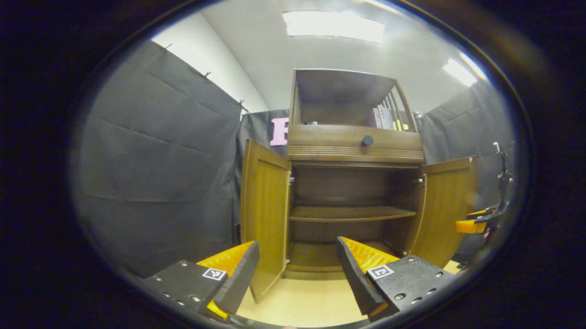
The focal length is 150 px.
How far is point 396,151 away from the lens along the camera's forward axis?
306 millimetres

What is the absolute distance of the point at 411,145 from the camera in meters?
0.30

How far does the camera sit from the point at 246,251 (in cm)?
10.6

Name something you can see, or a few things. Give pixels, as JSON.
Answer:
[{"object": "shoe cabinet", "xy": [355, 151]}]

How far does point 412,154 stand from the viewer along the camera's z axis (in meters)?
0.29

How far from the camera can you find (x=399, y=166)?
1.001 feet

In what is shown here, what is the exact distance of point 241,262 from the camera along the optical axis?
0.285 ft

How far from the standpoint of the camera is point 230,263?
0.08 metres

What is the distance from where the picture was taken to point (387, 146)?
311 mm
